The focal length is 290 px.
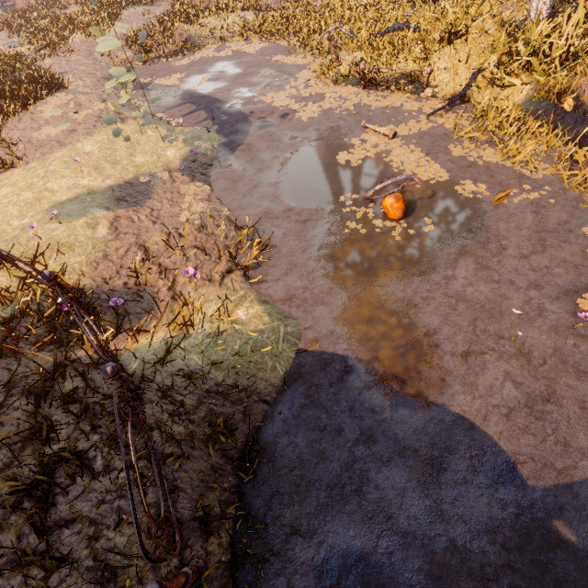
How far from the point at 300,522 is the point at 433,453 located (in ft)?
6.02

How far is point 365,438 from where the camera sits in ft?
12.8

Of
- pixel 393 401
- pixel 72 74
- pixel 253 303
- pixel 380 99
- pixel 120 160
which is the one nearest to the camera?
pixel 393 401

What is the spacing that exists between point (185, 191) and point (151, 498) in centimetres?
627

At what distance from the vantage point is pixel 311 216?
655 cm

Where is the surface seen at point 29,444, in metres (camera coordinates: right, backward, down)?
(-2.97, -3.30, 1.69)

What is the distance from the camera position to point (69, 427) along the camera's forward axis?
134 inches

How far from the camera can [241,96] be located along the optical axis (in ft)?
34.7

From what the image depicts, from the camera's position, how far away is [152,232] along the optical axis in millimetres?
6258

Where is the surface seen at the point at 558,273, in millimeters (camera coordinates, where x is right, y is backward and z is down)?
(4696, -5227, -367)

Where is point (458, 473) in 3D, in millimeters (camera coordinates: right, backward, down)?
(2021, -3604, 2202)

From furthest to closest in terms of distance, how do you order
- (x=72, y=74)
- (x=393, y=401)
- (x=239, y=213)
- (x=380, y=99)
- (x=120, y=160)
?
(x=72, y=74) → (x=380, y=99) → (x=120, y=160) → (x=239, y=213) → (x=393, y=401)

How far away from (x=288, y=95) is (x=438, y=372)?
10.5m

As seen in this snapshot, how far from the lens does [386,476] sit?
3635 millimetres

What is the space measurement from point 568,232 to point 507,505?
17.2 feet

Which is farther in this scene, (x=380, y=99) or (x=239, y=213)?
(x=380, y=99)

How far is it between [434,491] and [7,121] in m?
14.6

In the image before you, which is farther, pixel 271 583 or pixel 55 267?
pixel 55 267

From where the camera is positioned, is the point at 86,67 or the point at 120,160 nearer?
the point at 120,160

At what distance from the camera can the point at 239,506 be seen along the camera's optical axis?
11.7ft

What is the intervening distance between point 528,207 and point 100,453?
850 cm

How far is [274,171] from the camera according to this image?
7.68 metres

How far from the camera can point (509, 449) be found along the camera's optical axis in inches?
146
